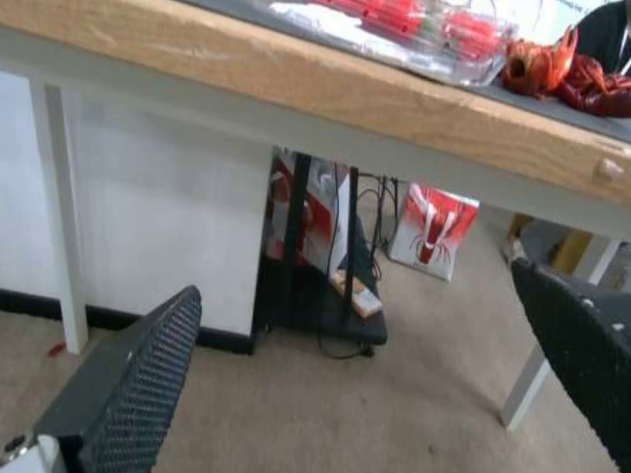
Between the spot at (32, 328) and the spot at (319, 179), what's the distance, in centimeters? 81.4 cm.
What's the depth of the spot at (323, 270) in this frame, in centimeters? 126.5 cm.
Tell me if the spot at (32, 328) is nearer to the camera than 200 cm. Yes.
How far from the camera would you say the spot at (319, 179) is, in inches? 43.8 in.
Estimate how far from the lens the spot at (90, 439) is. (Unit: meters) 0.070 m.
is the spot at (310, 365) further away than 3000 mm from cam No.
